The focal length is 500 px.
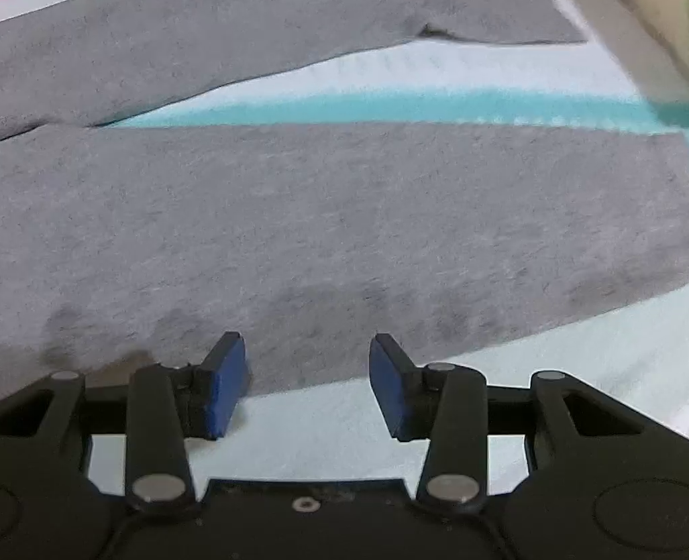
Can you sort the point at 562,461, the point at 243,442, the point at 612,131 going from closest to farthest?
1. the point at 562,461
2. the point at 243,442
3. the point at 612,131

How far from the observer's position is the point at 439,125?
0.402m

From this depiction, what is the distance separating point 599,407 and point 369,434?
0.714 feet

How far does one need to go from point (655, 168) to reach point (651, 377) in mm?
204

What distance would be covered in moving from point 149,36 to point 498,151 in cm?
34.4

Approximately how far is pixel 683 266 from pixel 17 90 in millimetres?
615

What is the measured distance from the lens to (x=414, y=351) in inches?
12.29

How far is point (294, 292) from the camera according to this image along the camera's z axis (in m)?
0.327

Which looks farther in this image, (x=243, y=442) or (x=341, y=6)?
(x=341, y=6)

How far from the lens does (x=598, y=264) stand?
351mm

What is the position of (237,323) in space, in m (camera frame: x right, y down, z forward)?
(-0.068, 0.028, 0.314)

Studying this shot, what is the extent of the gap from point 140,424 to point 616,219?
1.309 feet

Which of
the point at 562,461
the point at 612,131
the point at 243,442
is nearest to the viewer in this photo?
the point at 562,461

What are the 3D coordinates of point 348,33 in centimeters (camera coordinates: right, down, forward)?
(0.6, -23.7, 44.2)

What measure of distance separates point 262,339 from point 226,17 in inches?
12.92

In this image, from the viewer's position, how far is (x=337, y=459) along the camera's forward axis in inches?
11.05

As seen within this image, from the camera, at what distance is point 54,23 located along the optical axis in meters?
0.416

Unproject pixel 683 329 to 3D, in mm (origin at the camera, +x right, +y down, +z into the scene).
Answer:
(271, 44, 332)

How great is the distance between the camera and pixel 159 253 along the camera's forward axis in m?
0.331

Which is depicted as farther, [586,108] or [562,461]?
[586,108]

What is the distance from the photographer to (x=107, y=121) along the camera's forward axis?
1.234 feet

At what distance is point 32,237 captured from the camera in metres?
0.323
